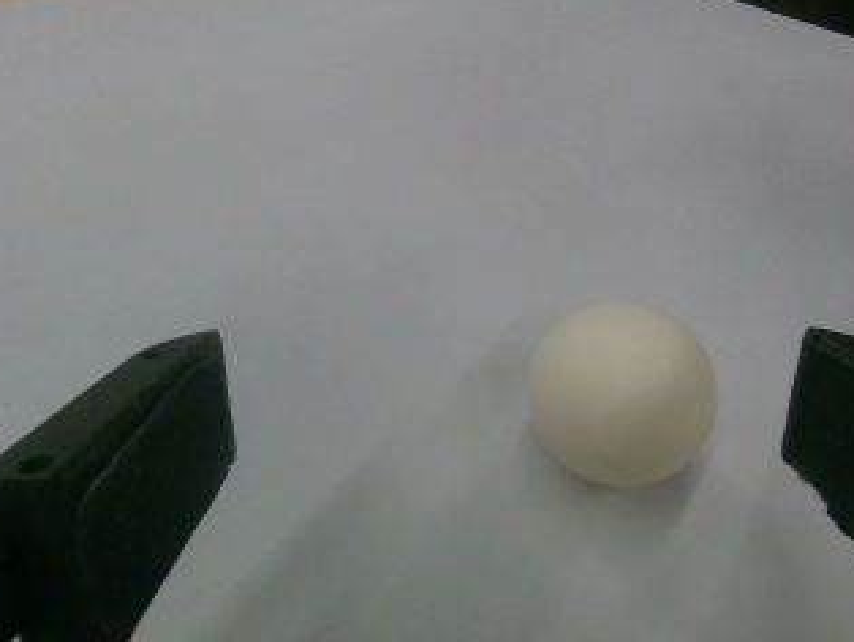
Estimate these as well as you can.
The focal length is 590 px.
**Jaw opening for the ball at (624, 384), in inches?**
Approx. 1.5 in

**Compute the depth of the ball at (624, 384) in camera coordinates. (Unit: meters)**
Approx. 0.115 m

